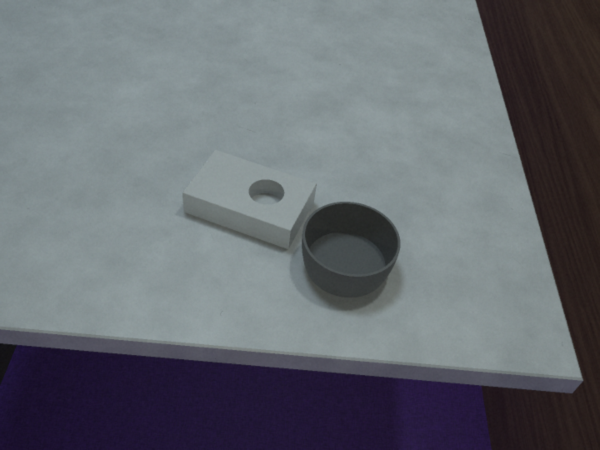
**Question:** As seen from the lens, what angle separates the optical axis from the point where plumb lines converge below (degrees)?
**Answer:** ~42°

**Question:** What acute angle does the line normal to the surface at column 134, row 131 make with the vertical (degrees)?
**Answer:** ~0°

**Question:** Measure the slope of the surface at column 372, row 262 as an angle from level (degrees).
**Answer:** ~0°

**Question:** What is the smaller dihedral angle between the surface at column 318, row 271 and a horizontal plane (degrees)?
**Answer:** ~86°

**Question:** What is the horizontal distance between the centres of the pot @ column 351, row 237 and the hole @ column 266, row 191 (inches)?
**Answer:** ~4 inches

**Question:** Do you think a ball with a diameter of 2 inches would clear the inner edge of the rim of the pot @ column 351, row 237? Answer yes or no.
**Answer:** yes

